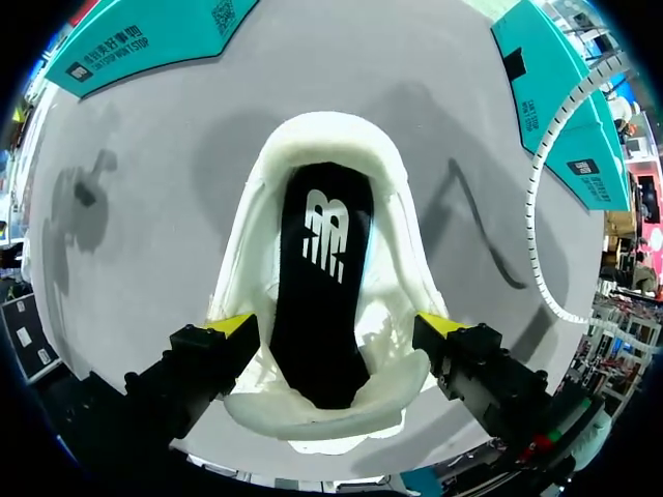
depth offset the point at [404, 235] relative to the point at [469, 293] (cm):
-9.8
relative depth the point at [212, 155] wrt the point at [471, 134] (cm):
-2.8
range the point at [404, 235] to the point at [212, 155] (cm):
17.3
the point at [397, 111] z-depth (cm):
18.2
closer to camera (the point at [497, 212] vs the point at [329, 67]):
point at [329, 67]
